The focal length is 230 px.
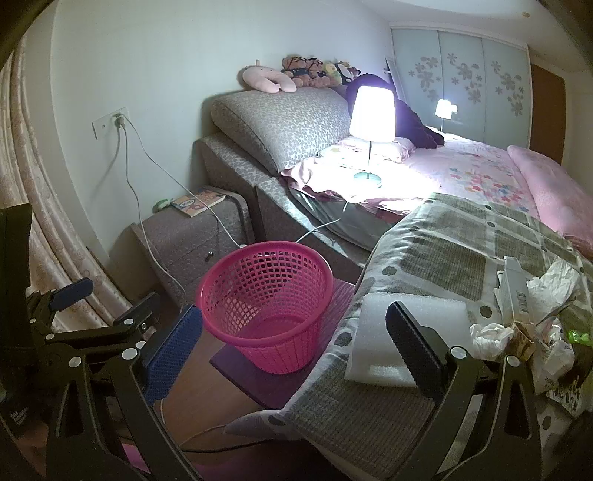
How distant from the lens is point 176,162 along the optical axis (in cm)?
96.4

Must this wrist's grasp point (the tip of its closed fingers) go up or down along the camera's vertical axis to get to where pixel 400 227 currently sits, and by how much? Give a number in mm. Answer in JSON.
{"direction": "up", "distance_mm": 60}

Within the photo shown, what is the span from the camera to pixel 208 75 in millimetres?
886

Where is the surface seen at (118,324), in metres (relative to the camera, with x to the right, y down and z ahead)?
(-0.106, 0.048, 0.100)

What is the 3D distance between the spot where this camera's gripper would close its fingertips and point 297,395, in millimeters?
82

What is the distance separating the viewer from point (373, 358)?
0.123 metres

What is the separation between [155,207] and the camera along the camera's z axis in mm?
953

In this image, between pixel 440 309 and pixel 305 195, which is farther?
pixel 305 195

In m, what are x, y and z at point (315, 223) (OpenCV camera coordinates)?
(0.077, -0.074, 0.842)

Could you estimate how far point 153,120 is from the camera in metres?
0.788

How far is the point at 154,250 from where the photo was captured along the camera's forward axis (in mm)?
699

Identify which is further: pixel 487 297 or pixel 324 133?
pixel 324 133

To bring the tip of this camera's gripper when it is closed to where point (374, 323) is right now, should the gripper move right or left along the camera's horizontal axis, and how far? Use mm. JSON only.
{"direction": "right", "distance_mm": 47}

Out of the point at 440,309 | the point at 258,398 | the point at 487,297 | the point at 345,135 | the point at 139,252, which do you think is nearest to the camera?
the point at 440,309

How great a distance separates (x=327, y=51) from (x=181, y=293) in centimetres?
205.6

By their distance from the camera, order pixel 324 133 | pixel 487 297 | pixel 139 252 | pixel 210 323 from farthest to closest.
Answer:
pixel 324 133
pixel 139 252
pixel 210 323
pixel 487 297

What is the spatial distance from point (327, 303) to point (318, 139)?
0.978 m

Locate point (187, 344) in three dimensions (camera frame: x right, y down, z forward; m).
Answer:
(-0.049, 0.046, 0.088)

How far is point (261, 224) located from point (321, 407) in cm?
88.8

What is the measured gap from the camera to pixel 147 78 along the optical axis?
666 mm

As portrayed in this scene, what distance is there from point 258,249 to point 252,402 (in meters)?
0.598

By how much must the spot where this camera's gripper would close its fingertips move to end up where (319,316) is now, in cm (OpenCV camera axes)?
(2.9, 5.4, 14.3)

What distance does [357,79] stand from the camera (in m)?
1.237

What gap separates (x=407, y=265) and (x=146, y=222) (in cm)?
100.6

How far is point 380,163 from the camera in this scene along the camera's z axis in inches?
37.40

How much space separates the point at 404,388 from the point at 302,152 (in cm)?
99.4

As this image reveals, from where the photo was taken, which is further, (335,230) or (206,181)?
(206,181)
